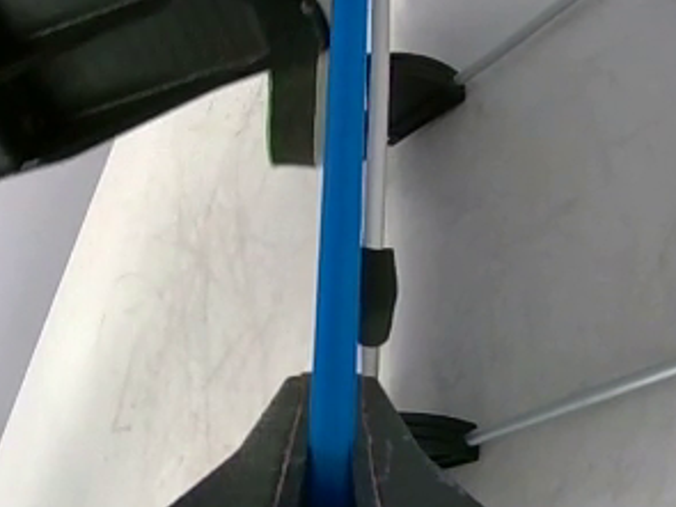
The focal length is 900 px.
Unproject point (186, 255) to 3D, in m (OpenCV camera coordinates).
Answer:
(-0.095, 0.002, 0.562)

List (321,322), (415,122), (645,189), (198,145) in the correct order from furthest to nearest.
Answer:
1. (198,145)
2. (415,122)
3. (645,189)
4. (321,322)

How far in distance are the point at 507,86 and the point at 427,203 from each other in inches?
2.19

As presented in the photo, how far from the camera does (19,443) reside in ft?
2.43

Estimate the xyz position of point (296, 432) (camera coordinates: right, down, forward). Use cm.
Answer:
(-0.5, 2.3, 11.3)

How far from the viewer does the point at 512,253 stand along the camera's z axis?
314 millimetres

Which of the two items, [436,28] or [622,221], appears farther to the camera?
[436,28]

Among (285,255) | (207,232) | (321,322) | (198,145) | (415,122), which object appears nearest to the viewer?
(321,322)

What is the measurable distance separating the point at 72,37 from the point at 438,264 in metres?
0.18

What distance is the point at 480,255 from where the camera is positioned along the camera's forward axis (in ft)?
1.08

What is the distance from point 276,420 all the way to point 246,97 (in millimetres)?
465

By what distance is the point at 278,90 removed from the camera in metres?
0.22

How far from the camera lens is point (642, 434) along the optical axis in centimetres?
24.6

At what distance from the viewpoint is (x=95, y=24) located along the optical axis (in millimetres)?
207

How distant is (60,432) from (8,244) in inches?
8.87

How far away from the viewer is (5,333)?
82.4cm

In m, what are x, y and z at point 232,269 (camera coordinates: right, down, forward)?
(-0.059, 0.009, 0.502)

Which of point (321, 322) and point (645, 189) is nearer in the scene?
point (321, 322)

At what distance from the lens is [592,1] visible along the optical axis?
324 mm

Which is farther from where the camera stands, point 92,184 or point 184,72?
point 92,184

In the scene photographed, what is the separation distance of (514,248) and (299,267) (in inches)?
5.90

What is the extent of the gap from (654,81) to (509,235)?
7.0cm

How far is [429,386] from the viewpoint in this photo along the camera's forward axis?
0.33 m
